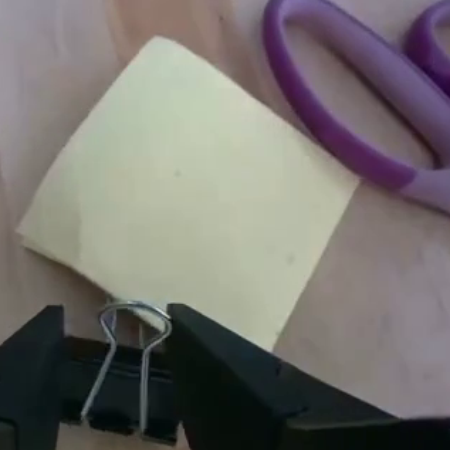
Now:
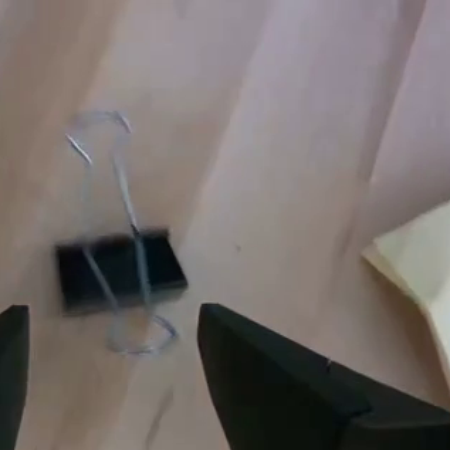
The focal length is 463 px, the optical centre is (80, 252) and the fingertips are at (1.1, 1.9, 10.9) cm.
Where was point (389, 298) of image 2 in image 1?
[61, 274]
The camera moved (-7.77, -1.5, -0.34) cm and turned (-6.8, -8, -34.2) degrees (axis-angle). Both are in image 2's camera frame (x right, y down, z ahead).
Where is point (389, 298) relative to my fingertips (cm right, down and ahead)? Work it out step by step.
Match in image 1: (61, 274)
Lens distortion: small
With the camera's turn undone = (61, 274) rotated by (6.8, 8, 34.2) degrees = (129, 226)
Shift in x = 129 - 389 = -260 px
Pixels from centre = 129 - 80 = 49 px
Depth = (focal length * move right - pixels from centre * move ahead) / shift = (463 * (-7.77) - 49 * (-0.34)) / (-260) = (-3597.51 - (-16.66)) / (-260) = -3580.85 / (-260) = 13.8 cm
Right of the camera = (x - centre x) * depth / focal length = (389 - 80) * 13.8 / 463 = 9.2 cm
Down from the camera = (y - centre y) * depth / focal length = (298 - 252) * 13.8 / 463 = 1.4 cm
From the fingertips = (right, down, depth) - fingertips = (9.2, 1.4, 13.8) - (1.1, 1.9, 10.9) = (8.1, -0.5, 2.9) cm
Between the fingers? no
